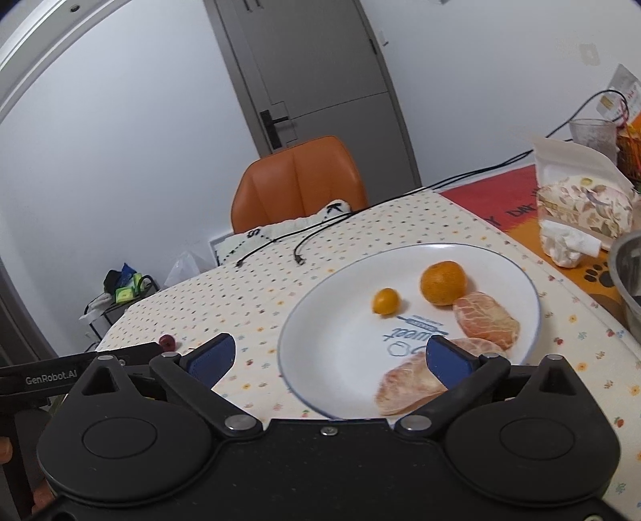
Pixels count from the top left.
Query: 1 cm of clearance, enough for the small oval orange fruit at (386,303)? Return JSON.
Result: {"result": false}
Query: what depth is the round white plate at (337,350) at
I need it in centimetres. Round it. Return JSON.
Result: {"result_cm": 26}
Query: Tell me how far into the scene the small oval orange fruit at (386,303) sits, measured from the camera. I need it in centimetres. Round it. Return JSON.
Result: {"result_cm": 26}
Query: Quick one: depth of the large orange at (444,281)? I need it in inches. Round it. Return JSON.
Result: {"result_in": 9}
